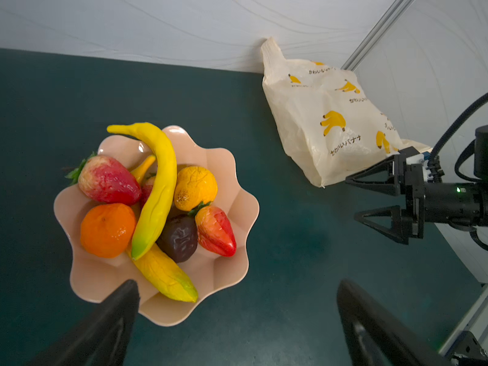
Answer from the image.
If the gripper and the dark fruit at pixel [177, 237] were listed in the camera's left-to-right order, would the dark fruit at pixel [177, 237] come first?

Yes

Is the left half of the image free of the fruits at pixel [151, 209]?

No

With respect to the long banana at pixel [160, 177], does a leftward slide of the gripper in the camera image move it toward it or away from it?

Toward it

